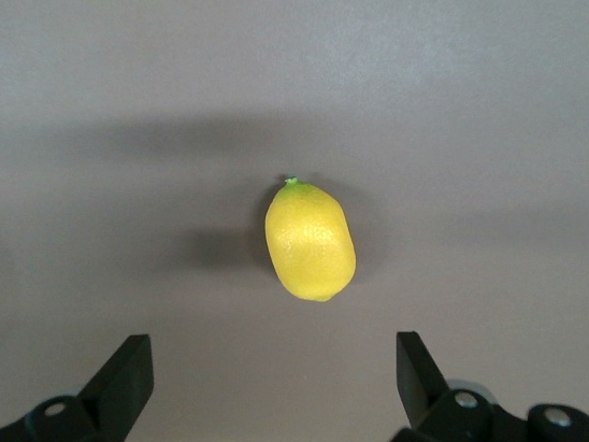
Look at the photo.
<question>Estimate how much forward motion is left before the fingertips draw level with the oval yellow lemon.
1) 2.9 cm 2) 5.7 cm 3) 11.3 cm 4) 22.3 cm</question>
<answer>3)</answer>
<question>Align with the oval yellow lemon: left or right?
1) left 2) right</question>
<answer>2)</answer>
